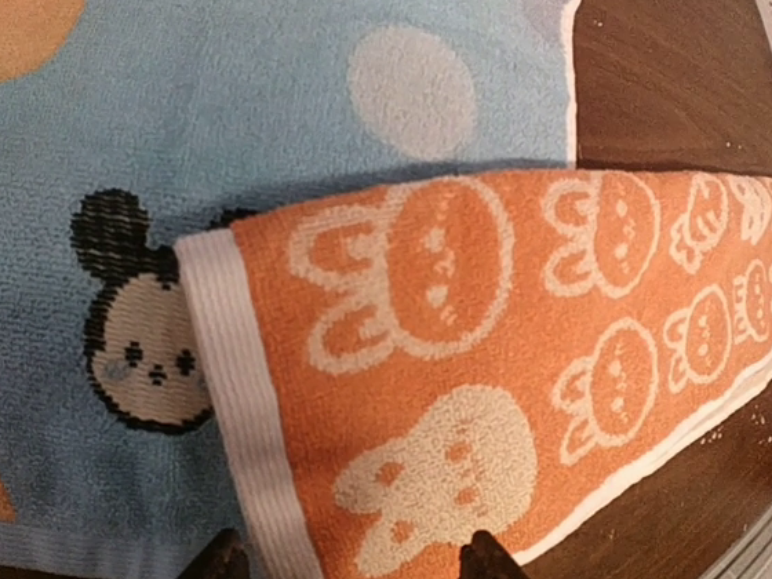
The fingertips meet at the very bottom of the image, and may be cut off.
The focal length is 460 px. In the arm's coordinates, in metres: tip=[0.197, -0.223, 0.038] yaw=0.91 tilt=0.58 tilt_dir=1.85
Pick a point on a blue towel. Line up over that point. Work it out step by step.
Blue towel: at (91, 117)
Going straight down, the gripper lands at: (335, 532)
Offset right in the image ≈ -0.062 m
Offset up in the image ≈ 0.103 m
Image right, in the arm's axes = (cos(yaw), sin(yaw)) = (cos(0.91), sin(0.91)) = (0.614, 0.790)
Image up, in the arm's axes = (-sin(yaw), cos(yaw)) = (-0.790, 0.614)
Move = offset right × image right + offset up × image up = -0.062 × (0.614, 0.790) + 0.103 × (-0.790, 0.614) = (-0.119, 0.014) m
New position = tip + move = (0.197, -0.223) + (-0.119, 0.014) = (0.078, -0.209) m
Distance to move = √((-0.119)² + 0.014²) = 0.120 m
Lined up before the move (within 0.02 m)? 0.120 ≥ 0.02, so no
